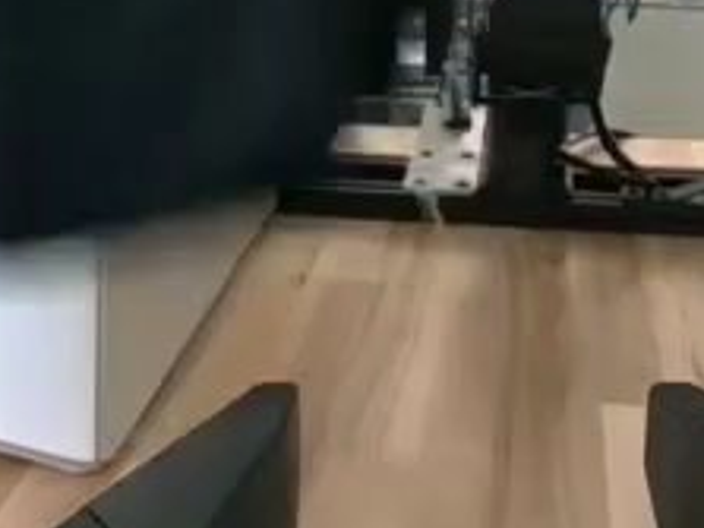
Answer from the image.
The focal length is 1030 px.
nearer item, the point at 364,444 vs the point at 361,216 ... The point at 364,444.
nearer item, the point at 513,197 vs the point at 77,504 ... The point at 77,504.
nearer item, the point at 585,64 vs the point at 595,390 ... The point at 595,390.
